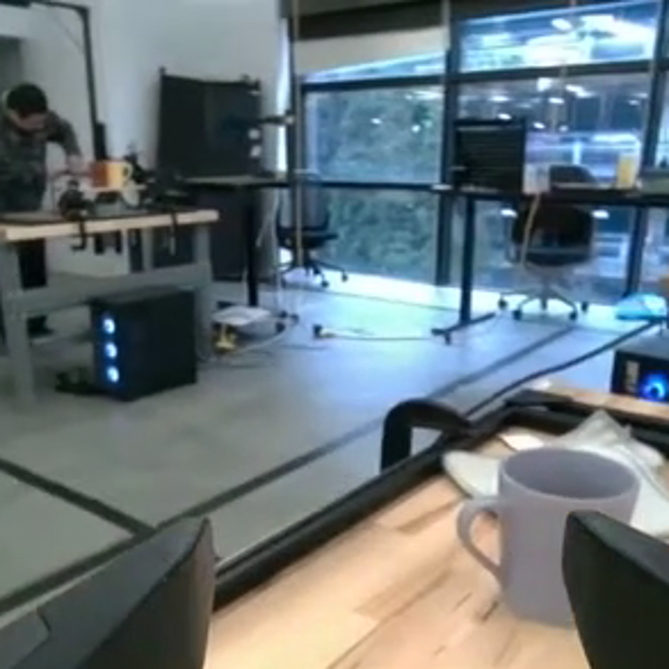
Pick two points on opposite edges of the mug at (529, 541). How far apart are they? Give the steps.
Actual size ≈ 11.5 cm
Endpoints: (501, 593), (581, 449)
Size in pixels = sqrt((581 - 501)^2 + (593 - 449)^2) = 165 px
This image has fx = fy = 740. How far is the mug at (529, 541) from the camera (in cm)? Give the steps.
Depth = focal length * actual size / size in pixels = 740 * 11.5 / 165 = 51.6 cm
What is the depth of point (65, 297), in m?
3.27
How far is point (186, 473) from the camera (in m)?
2.70
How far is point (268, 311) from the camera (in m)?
4.57
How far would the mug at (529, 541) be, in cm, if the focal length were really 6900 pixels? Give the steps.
Depth = focal length * actual size / size in pixels = 6900 * 11.5 / 165 = 480.9 cm
